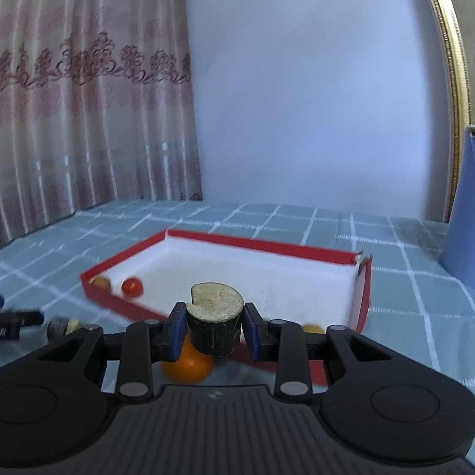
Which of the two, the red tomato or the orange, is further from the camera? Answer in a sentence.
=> Seen from the camera, of the red tomato and the orange the further one is the red tomato.
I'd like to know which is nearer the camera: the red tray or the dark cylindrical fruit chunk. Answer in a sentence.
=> When the red tray and the dark cylindrical fruit chunk are compared by distance to the camera, the closer is the dark cylindrical fruit chunk.
